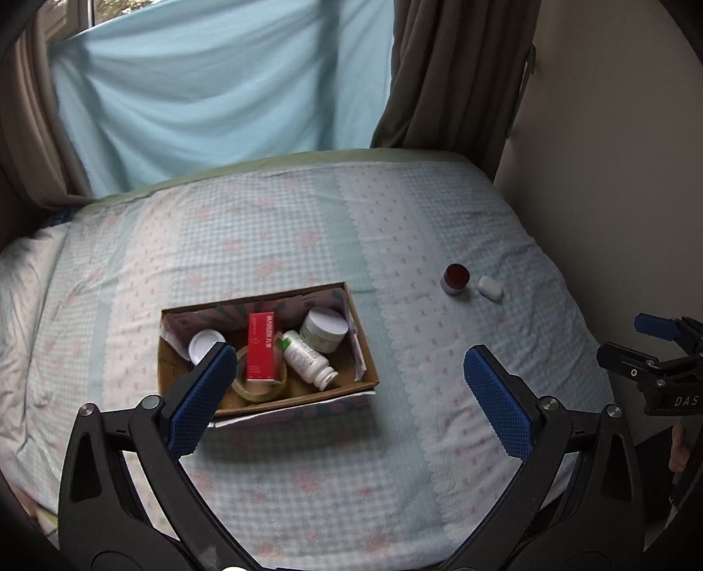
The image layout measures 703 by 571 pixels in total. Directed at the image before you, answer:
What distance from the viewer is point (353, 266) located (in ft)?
1.82

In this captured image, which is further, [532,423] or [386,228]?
[386,228]

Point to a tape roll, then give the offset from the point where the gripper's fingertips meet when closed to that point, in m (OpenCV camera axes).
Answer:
[259, 387], offset (-0.141, 0.147, 0.240)

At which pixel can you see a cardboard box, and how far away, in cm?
(365, 374), 36.6 cm

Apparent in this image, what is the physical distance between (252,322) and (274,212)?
0.33 m

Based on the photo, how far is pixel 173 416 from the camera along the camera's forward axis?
2.41 inches

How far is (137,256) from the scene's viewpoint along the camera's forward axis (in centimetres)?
52.5

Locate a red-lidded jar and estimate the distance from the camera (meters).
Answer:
(455, 278), 0.514 meters

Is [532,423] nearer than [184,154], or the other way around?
[532,423]

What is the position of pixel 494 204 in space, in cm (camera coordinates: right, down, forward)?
(42.5, -19.1, 71.9)

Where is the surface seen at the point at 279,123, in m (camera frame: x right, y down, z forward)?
(-0.269, -0.539, 0.881)

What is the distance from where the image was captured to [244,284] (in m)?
0.51

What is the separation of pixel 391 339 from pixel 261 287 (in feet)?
0.88

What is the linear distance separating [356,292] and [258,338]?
21.6cm

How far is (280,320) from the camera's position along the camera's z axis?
17.41 inches

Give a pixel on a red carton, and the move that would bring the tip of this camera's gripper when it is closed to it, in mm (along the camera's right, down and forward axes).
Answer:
[262,347], offset (-128, 79, 234)

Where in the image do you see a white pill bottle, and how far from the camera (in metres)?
(308, 358), 0.394 metres

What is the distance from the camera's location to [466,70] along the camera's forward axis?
63.2 centimetres

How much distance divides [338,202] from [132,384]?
63.0 centimetres

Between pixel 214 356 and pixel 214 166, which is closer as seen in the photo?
pixel 214 356

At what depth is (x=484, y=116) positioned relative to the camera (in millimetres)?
795

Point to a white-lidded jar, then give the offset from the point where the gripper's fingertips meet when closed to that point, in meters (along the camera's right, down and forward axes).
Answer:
[324, 328], offset (-0.041, 0.056, 0.270)

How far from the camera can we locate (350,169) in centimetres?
73.6
